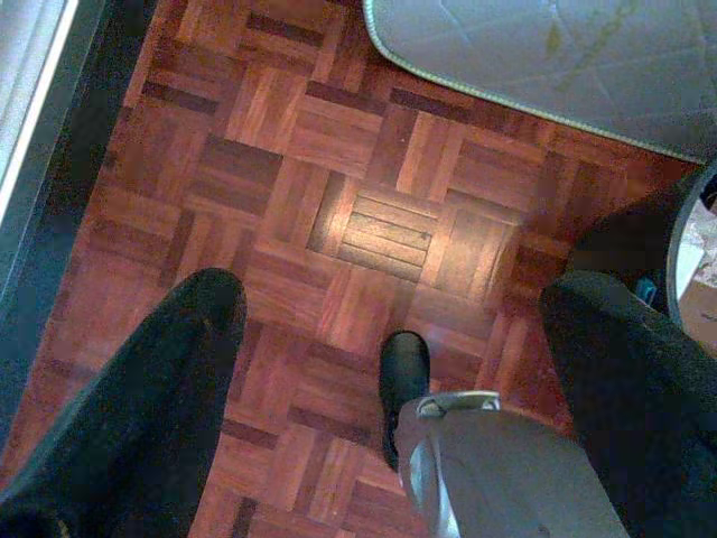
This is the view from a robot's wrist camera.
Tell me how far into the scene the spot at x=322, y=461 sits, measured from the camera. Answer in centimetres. That's 63.6 centimetres.
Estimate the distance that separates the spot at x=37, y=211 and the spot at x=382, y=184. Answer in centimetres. Looks like 44.7 centimetres.
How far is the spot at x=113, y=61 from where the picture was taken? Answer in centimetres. The camera is 61.5 centimetres from the spot at x=113, y=61.
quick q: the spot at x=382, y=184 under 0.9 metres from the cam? yes
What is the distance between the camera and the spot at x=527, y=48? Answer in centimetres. That's 50.0 centimetres.
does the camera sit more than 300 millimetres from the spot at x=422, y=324 yes
